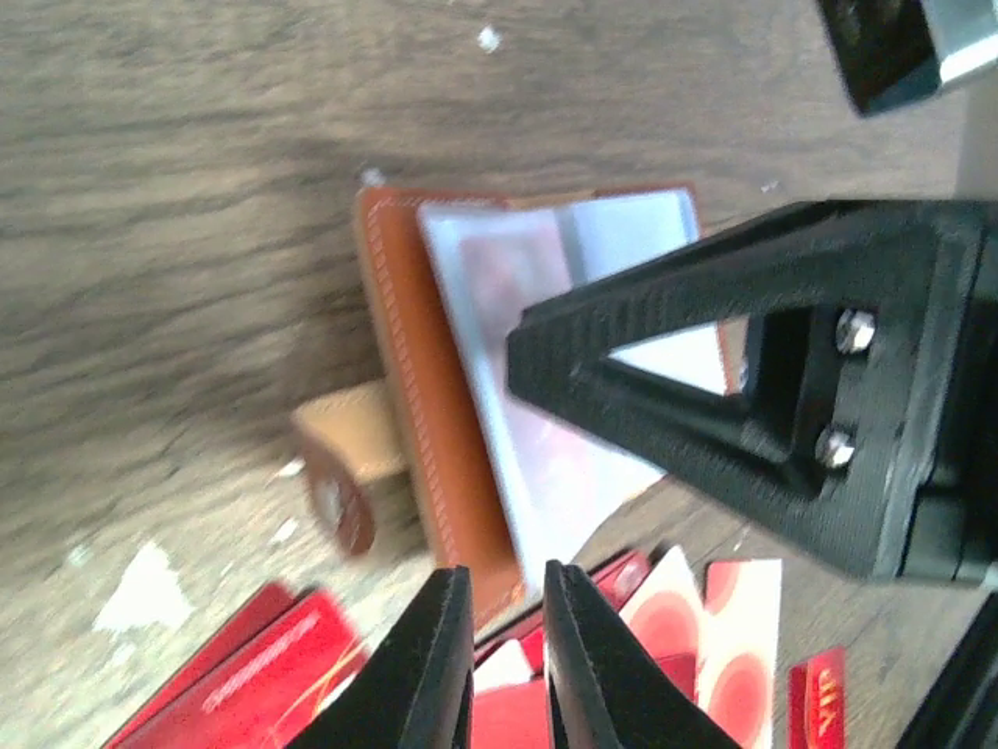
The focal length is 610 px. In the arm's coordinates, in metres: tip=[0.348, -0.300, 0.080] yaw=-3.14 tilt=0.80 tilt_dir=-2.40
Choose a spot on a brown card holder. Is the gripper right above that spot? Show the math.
Brown card holder: pixel (351, 436)
Where the gripper would land: (338, 538)
Offset right in the picture ≈ -0.004 m
Offset up in the picture ≈ 0.026 m
Picture right, in the arm's axes = (cos(yaw), sin(yaw)) = (cos(-3.14), sin(-3.14)) = (-1.000, -0.002)
Picture up, in the arm's axes = (-sin(yaw), cos(yaw)) = (0.002, -1.000)
Move = offset right × picture right + offset up × picture up = -0.004 × (-1.000, -0.002) + 0.026 × (0.002, -1.000) = (0.004, -0.026) m
Target = tip + move = (0.348, -0.300) + (0.004, -0.026) = (0.352, -0.326) m
Length of the move = √(0.004² + (-0.026)²) = 0.026 m
Lined up (within 0.02 m)? 0.026 ≥ 0.02, so no
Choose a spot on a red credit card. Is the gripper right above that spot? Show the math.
Red credit card: pixel (254, 702)
Where the gripper would land: (338, 538)
Offset right in the picture ≈ -0.019 m
Offset up in the picture ≈ -0.034 m
Picture right, in the arm's axes = (cos(yaw), sin(yaw)) = (cos(-3.14), sin(-3.14)) = (-1.000, -0.002)
Picture up, in the arm's axes = (-sin(yaw), cos(yaw)) = (0.002, -1.000)
Move = offset right × picture right + offset up × picture up = -0.019 × (-1.000, -0.002) + (-0.034) × (0.002, -1.000) = (0.019, 0.034) m
Target = tip + move = (0.348, -0.300) + (0.019, 0.034) = (0.367, -0.266) m
Length of the move = √(0.019² + 0.034²) = 0.039 m
Lined up (within 0.02 m)? 0.039 ≥ 0.02, so no
